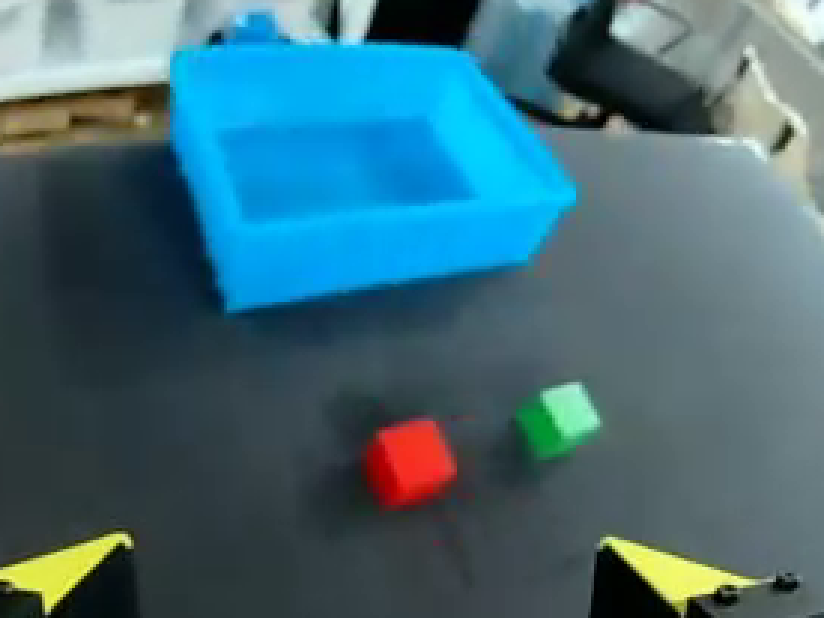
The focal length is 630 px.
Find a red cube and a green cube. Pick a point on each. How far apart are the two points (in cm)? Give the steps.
Red cube: at (407, 464), depth ≈ 29.0 cm
Green cube: at (559, 419), depth ≈ 33.0 cm
Offset in the image plane ≈ 8.7 cm
Depth offset = 33.0 − 29.0 = 4.0 cm
Straight-line distance = √(offset in the image plane² + depth offset²) = √(8.7² + 4.0²) = 9.6 cm
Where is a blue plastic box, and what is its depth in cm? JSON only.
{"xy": [347, 165], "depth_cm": 44.8}
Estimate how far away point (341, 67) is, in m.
0.429
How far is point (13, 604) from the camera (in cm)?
6.9
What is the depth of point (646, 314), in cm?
44.9
